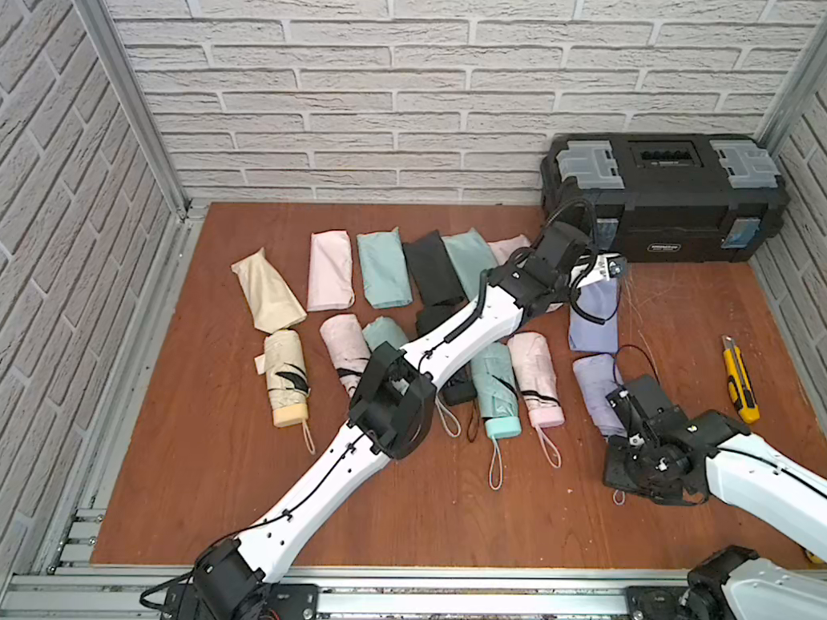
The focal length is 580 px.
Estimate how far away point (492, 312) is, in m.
0.766
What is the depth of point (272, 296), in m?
1.044
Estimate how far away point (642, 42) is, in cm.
99.7
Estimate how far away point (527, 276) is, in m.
0.819
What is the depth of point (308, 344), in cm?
101.4
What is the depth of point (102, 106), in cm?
97.5
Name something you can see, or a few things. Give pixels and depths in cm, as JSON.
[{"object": "mint green sleeved umbrella", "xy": [382, 263], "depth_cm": 111.7}, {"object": "beige umbrella sleeve", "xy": [272, 303], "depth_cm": 104.0}, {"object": "black umbrella sleeve", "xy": [433, 275], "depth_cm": 109.8}, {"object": "beige folded umbrella", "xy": [281, 364], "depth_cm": 94.7}, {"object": "black plastic toolbox", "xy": [695, 197], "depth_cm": 102.0}, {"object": "yellow utility knife", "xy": [739, 384], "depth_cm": 95.5}]
